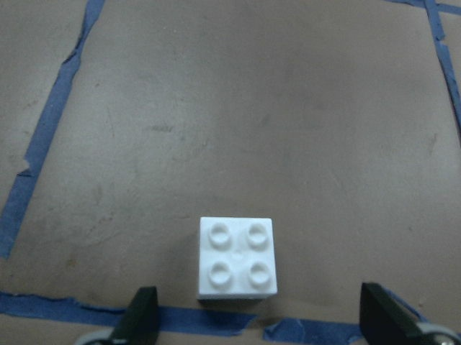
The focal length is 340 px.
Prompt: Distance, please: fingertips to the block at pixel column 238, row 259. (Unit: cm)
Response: 3

